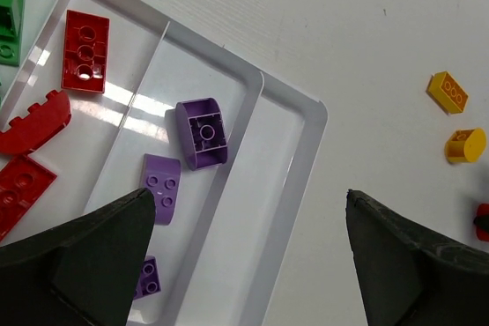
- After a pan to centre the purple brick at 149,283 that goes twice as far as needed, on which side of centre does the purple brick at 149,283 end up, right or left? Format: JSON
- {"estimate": "right"}
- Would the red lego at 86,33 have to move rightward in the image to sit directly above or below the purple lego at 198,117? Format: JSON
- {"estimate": "yes"}
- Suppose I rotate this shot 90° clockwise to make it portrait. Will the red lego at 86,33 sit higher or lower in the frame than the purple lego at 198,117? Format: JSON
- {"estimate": "higher"}
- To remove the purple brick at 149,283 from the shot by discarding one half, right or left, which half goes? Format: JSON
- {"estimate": "left"}
